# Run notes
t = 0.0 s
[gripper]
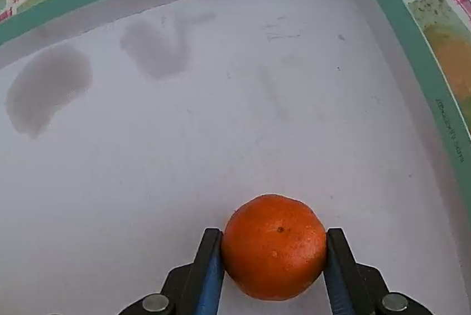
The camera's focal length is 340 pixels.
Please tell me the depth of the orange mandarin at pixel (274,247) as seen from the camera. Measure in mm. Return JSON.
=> {"value_mm": 100}
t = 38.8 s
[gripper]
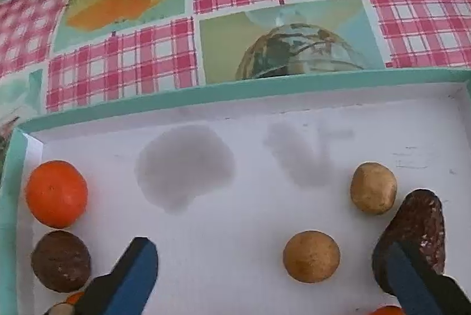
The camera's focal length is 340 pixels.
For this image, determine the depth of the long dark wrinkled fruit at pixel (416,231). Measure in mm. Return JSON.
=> {"value_mm": 145}
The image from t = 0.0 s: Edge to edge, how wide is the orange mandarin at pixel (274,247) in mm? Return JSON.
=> {"value_mm": 35}
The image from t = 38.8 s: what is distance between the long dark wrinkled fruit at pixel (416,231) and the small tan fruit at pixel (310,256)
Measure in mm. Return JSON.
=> {"value_mm": 51}
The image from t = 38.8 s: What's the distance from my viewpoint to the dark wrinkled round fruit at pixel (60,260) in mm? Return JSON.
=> {"value_mm": 149}
